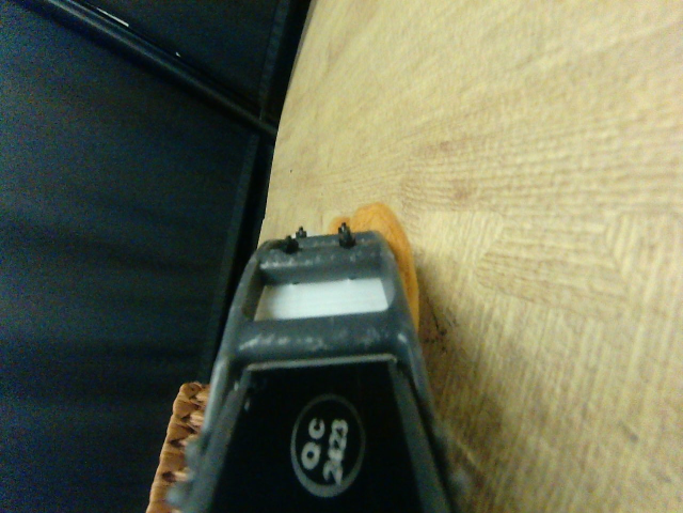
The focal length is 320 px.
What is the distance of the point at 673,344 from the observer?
4.8cm

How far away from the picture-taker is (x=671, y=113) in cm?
5.6

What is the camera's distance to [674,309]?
0.049 m

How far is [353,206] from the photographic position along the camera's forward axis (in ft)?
0.606
